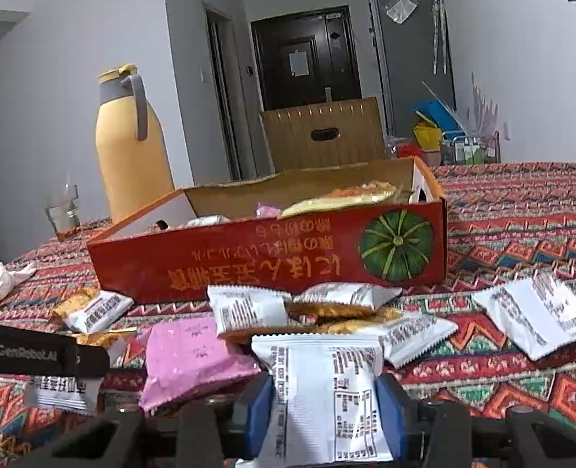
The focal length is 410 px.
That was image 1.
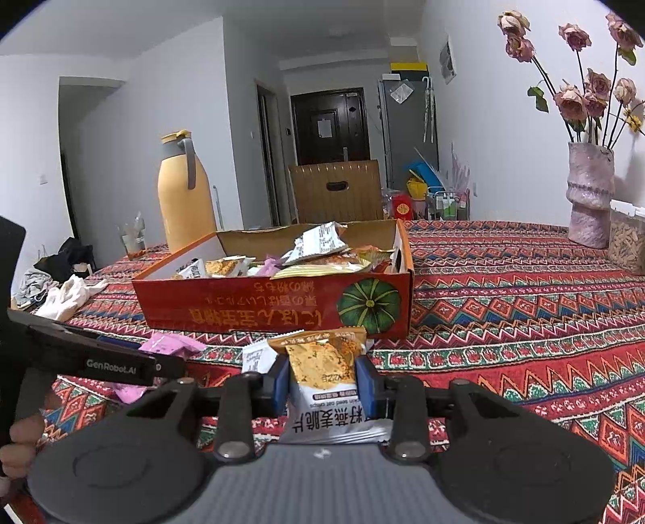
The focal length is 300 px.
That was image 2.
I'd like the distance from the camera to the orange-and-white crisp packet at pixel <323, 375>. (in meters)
0.123
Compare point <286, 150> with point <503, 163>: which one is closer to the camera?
point <503, 163>
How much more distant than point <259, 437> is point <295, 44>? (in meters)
2.976
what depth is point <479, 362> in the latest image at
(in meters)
0.232
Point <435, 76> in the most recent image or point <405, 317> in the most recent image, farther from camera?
point <435, 76> in the most recent image
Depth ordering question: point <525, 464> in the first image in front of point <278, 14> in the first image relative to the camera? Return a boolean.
True
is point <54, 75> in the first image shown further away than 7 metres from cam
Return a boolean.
False
